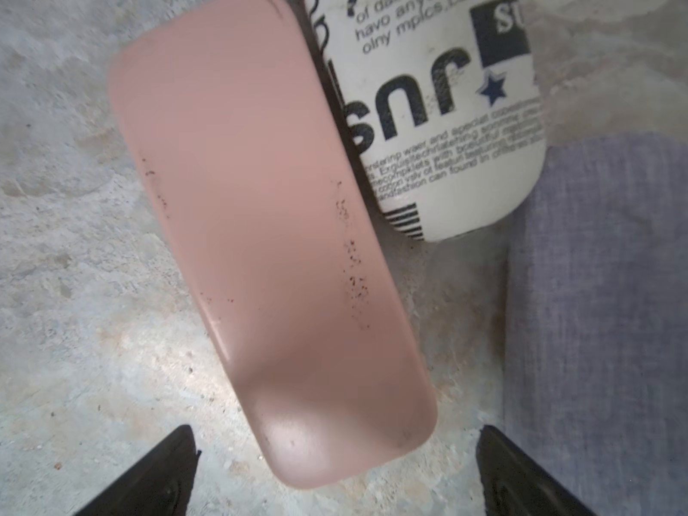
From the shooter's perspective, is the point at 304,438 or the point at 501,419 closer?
the point at 304,438

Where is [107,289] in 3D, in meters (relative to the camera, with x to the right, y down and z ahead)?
(-0.113, 0.014, 0.131)

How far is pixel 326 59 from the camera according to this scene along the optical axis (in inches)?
4.00

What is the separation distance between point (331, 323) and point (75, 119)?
143mm

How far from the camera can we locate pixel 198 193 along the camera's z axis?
100mm

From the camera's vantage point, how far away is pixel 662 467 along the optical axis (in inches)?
4.32

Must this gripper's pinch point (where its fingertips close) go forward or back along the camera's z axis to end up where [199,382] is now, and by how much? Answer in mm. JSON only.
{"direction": "forward", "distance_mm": 43}

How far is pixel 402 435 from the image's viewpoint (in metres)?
0.11

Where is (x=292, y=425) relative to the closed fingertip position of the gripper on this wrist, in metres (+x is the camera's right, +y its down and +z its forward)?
(-0.015, 0.002, 0.011)

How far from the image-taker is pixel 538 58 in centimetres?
13.7

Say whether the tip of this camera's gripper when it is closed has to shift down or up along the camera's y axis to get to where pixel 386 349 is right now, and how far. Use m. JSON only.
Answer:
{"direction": "up", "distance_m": 0.024}

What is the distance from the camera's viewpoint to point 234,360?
0.10 meters

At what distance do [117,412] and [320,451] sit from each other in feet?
0.35

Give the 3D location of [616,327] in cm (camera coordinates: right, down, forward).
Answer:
(9.7, 2.3, 10.7)

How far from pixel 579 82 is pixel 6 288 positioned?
0.28 m

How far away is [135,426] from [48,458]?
0.05 metres

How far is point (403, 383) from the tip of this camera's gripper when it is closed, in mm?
31

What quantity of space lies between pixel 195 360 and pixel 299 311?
0.07 m

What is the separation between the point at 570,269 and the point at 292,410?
0.11 metres

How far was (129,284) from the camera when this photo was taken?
0.432 feet

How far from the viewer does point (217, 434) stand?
13.7 cm

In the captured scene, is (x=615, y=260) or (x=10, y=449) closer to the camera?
(x=615, y=260)

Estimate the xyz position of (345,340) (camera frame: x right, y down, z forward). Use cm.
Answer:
(0.0, 2.8, 10.3)

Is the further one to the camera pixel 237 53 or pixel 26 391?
pixel 26 391

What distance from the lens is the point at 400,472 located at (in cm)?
14.2
